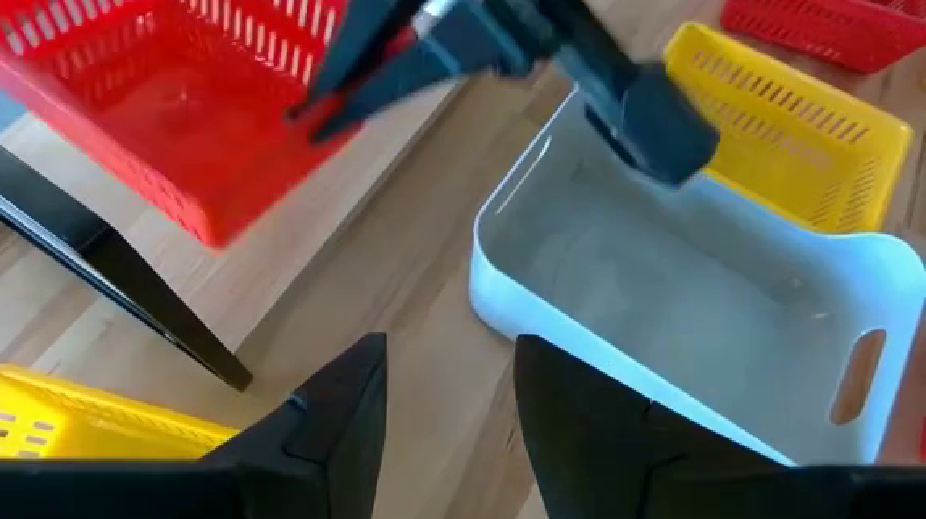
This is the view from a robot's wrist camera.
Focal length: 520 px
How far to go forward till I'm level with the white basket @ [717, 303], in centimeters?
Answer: 20.3 cm
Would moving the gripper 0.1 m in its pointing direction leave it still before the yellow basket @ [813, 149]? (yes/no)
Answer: Yes
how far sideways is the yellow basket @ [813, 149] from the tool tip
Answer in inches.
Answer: 10.4 in to the right
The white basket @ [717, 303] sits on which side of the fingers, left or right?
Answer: Right
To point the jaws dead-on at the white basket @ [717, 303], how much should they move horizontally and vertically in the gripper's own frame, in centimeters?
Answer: 17.9 cm to the right and 7.6 cm down
